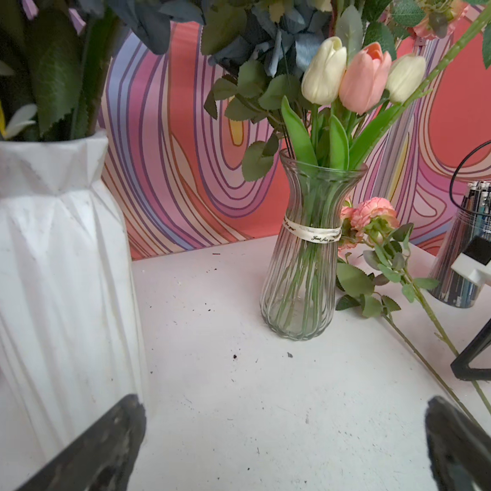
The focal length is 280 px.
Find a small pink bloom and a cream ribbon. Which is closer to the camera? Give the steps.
Small pink bloom: at (363, 82), depth ~ 21.2 cm
Cream ribbon: at (321, 236), depth ~ 31.8 cm
Compare the depths: 21.2 < 31.8
Closer: small pink bloom
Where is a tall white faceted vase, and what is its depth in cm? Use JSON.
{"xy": [41, 251], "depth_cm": 13.5}
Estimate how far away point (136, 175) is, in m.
0.47
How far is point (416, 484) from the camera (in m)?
0.25
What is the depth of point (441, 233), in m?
0.72
